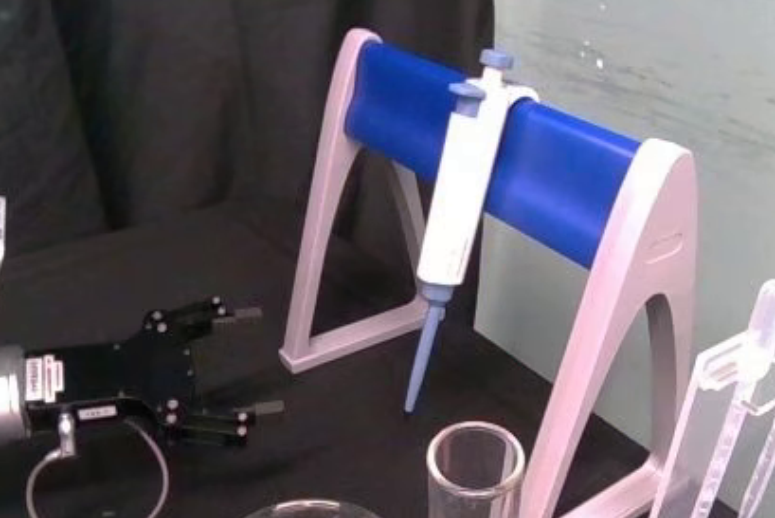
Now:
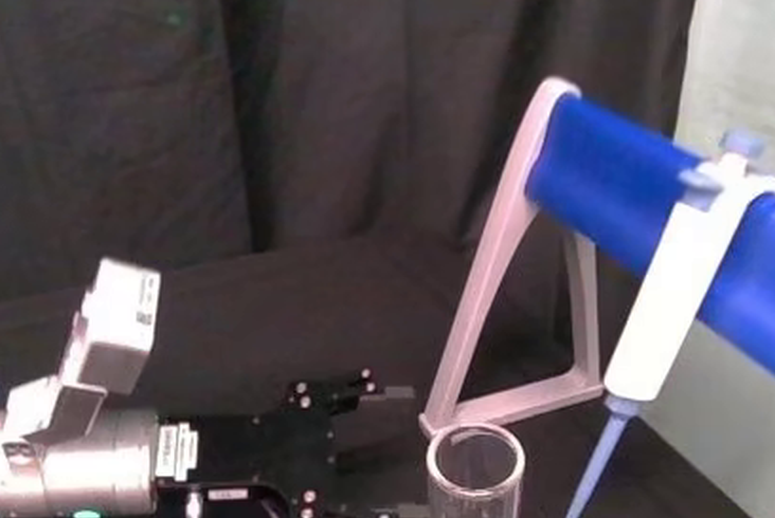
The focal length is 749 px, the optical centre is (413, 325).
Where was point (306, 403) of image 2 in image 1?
[162, 328]
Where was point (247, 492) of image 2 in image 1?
[115, 409]
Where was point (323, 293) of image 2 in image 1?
[182, 259]
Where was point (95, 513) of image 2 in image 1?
out of view
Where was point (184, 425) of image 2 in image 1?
[49, 357]
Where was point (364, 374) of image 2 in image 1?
[215, 301]
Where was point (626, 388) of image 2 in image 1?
[434, 275]
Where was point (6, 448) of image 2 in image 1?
out of view
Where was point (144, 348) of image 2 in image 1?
out of view
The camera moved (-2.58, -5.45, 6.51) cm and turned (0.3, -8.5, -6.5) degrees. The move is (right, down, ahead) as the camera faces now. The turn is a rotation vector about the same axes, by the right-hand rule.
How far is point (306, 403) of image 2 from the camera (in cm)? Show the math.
Same point in image 1: (162, 328)
Lens distortion: small
With the camera's turn undone = (162, 328) rotated by (-0.3, 8.5, 6.5) degrees = (281, 311)
Parallax in y = 311 - 403 = -92 px
Pixels from centre = 311 - 325 = -14 px
Depth = (focal length * move down - pixels from centre * move ahead) / parallax = (749 * (-5.45) - (-14) * 6.51) / (-92) = (-4082.05 - (-91.14)) / (-92) = -3990.91 / (-92) = 43.4 cm
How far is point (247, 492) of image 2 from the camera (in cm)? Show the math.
Same point in image 1: (115, 409)
Lens distortion: small
With the camera's turn undone = (115, 409) rotated by (-0.3, 8.5, 6.5) degrees = (230, 382)
Parallax in y = 382 - 492 = -110 px
Pixels from centre = 382 - 325 = 57 px
Depth = (focal length * move down - pixels from centre * move ahead) / parallax = (749 * (-5.45) - 57 * 6.51) / (-110) = (-4082.05 - 371.07) / (-110) = -4453.12 / (-110) = 40.5 cm
